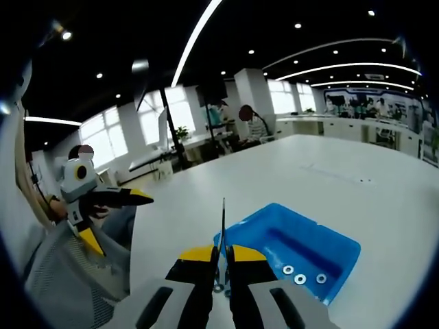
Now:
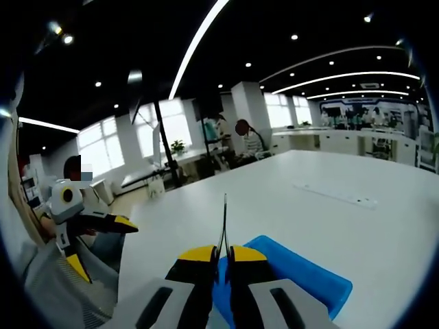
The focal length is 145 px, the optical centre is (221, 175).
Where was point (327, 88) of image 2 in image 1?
[331, 77]
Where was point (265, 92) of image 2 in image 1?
[268, 78]
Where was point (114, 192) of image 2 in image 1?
[118, 181]
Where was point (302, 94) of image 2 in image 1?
[306, 81]
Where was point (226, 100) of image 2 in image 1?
[230, 86]
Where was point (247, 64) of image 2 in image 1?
[251, 51]
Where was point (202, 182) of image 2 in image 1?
[209, 164]
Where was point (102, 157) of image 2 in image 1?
[105, 147]
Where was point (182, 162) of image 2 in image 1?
[187, 147]
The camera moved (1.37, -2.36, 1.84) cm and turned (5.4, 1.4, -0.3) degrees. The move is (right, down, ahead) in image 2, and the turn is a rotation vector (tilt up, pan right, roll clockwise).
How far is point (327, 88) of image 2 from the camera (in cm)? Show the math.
Match in image 1: (331, 77)
Lens distortion: too large to triangulate
Depth ~ 388.6 cm
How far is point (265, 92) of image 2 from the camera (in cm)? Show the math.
Match in image 1: (268, 78)
Lens distortion: too large to triangulate
Depth ~ 475.5 cm
